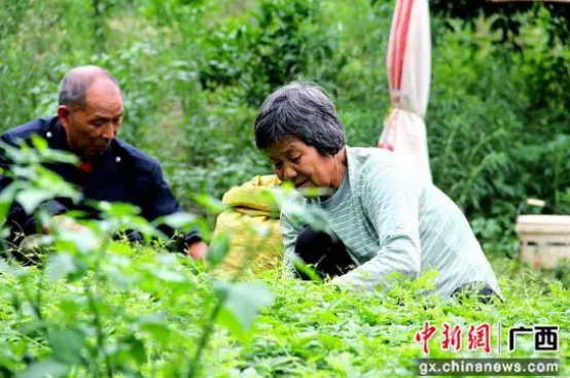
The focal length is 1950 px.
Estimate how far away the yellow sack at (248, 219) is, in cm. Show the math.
Edges: (256, 175), (256, 272)
True size ≈ 39.3 cm
Apparent size = 272 - 175 = 97 px
Depth = focal length · true size / apparent size = 1950 · 39.3 / 97 = 790.1 cm
